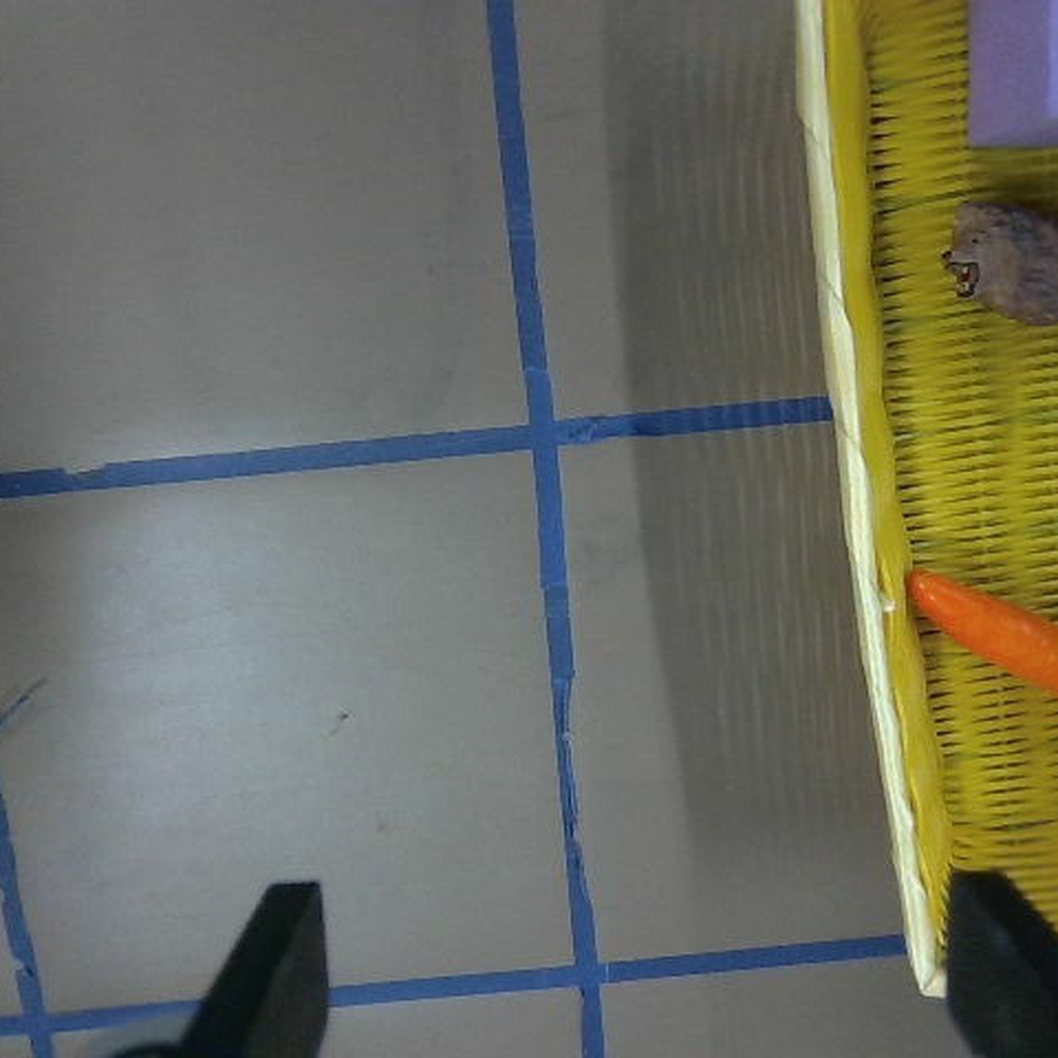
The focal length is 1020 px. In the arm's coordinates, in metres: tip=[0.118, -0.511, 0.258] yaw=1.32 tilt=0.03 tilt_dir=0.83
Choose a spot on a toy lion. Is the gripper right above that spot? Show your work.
Toy lion: pixel (1037, 265)
Going straight down, the gripper lands at: (572, 601)
Error right in the picture ≈ 0.163 m
Error up in the picture ≈ 0.123 m
Picture right, in the arm's axes = (cos(yaw), sin(yaw)) = (cos(1.32), sin(1.32)) = (0.248, 0.969)
Picture up, in the arm's axes = (-sin(yaw), cos(yaw)) = (-0.969, 0.248)
Move = error right * picture right + error up * picture up = 0.163 * (0.248, 0.969) + 0.123 * (-0.969, 0.248) = (-0.079, 0.188) m
Goal = tip + move = (0.118, -0.511) + (-0.079, 0.188) = (0.039, -0.323) m
Distance to move = sqrt((-0.079)^2 + 0.188^2) = 0.204 m
Lined up (within 0.02 m)? 0.204 >= 0.02, so no
